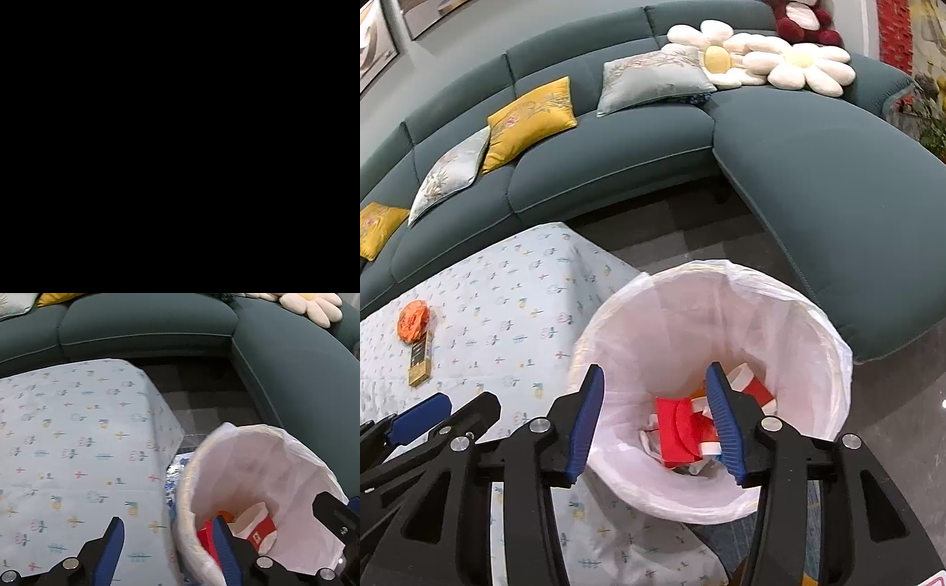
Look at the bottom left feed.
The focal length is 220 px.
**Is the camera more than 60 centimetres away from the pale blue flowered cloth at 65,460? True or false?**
False

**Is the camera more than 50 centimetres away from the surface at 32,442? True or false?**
False

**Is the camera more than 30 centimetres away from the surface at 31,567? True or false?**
False

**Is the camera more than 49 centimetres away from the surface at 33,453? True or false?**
False

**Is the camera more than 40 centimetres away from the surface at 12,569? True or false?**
False

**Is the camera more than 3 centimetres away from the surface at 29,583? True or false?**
True

